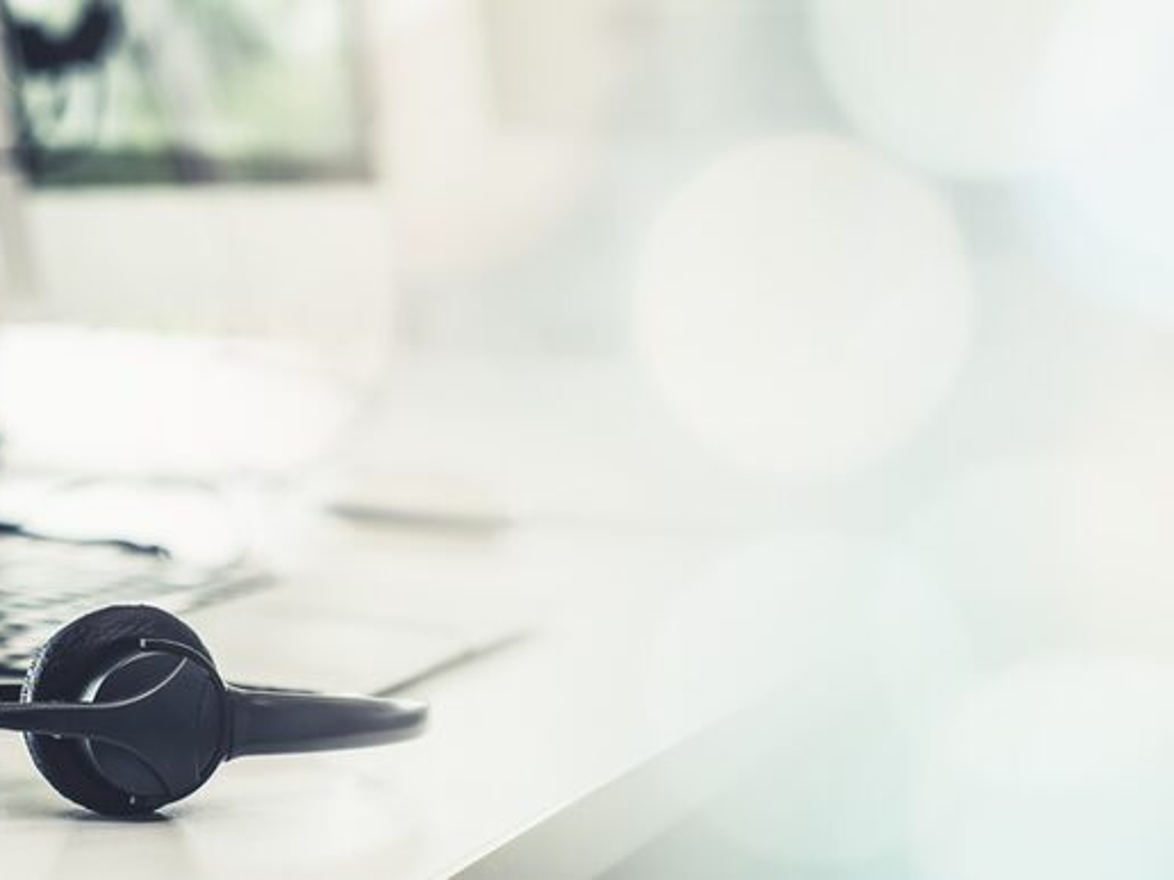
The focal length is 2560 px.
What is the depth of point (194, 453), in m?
1.362
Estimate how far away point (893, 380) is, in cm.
122.8
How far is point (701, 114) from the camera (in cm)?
126.8
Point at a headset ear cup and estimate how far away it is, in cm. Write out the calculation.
Location: (73, 681)
Endpoints: (62, 794), (119, 605)
Size in the image = √((119 − 62)² + (794 − 605)²) = 197 px
Real size ≈ 5.8 cm
Distance = focal length × real size ÷ size in the image = 2560 × 5.8 ÷ 197 = 75.4 cm
